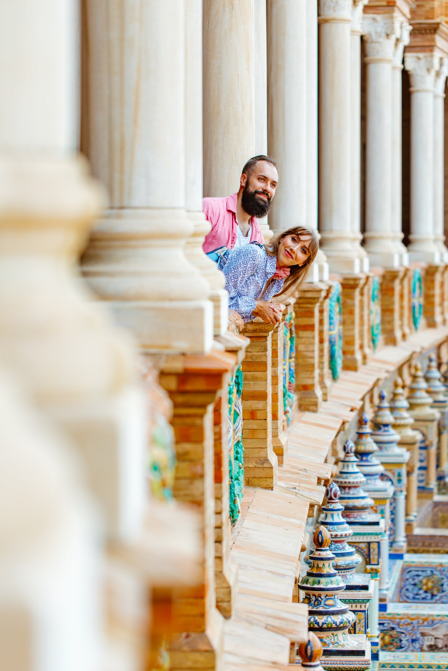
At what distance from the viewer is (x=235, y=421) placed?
6.02 meters

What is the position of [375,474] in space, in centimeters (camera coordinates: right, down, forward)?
(146, 134, 1238)

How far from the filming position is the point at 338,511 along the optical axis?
360 inches

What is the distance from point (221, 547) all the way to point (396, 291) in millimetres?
12180

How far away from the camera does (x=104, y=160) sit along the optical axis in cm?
448

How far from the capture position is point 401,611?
11.8 metres

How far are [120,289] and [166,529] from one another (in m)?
2.02

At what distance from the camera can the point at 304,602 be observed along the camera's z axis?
27.6ft

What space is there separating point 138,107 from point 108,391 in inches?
90.6

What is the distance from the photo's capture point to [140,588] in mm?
2221

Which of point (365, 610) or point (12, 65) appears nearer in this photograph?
point (12, 65)

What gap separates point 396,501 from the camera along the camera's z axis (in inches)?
562

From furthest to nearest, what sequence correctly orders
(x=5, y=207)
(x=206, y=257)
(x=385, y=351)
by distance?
1. (x=385, y=351)
2. (x=206, y=257)
3. (x=5, y=207)

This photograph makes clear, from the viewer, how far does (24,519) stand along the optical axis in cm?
186

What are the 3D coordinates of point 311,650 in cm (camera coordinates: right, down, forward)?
(39, 142, 578)

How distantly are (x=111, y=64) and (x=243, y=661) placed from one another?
6.90ft

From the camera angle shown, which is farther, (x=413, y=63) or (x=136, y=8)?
(x=413, y=63)

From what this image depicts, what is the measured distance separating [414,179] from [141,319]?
660 inches

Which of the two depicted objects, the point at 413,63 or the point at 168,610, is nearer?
the point at 168,610

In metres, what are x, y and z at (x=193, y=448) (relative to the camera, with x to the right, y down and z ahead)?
(-0.10, 0.37, 4.20)

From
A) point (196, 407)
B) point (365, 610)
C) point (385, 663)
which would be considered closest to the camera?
point (196, 407)

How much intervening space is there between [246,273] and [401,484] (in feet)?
27.8

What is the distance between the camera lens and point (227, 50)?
7797 millimetres
